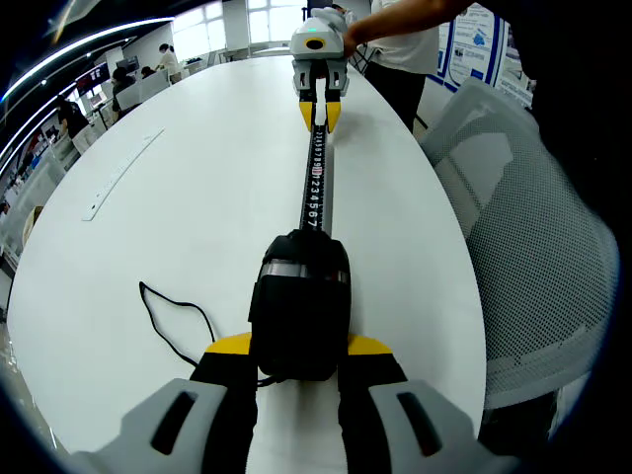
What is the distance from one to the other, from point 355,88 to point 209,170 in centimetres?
55.8

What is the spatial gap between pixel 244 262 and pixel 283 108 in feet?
1.23

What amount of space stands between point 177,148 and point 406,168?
395 mm

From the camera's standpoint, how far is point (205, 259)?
183 mm

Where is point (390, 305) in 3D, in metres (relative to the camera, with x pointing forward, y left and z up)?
(0.163, -0.071, -0.055)

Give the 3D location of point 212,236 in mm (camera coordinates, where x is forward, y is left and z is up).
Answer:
(198, 96, 5)

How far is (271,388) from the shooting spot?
124mm

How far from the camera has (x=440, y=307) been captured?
0.526 feet

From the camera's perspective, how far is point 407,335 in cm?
14.8

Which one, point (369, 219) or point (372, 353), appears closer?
point (372, 353)

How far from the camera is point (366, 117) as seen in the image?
1.233 feet

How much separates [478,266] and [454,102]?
294mm

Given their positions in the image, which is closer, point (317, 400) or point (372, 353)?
point (372, 353)

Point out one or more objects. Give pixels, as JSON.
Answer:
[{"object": "mesh chair", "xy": [533, 247]}]

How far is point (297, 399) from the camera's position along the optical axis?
12.0 cm

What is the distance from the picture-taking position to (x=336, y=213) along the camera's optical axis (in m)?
0.22

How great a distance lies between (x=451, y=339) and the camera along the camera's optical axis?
0.14 meters

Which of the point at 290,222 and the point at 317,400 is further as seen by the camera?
the point at 290,222
